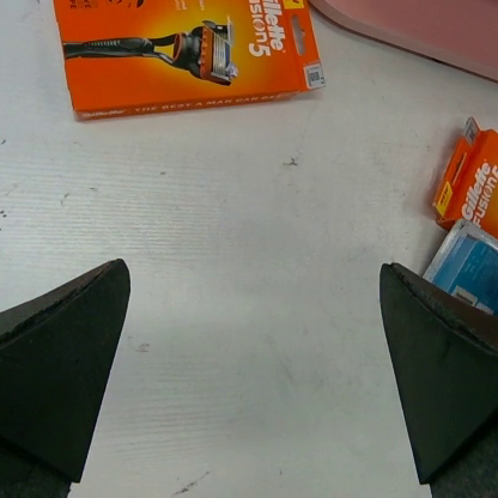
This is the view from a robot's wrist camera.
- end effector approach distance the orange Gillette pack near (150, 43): 23.2 cm.
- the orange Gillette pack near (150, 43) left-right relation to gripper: Left.
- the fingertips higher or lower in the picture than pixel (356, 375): Higher.
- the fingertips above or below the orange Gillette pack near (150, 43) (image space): Below.
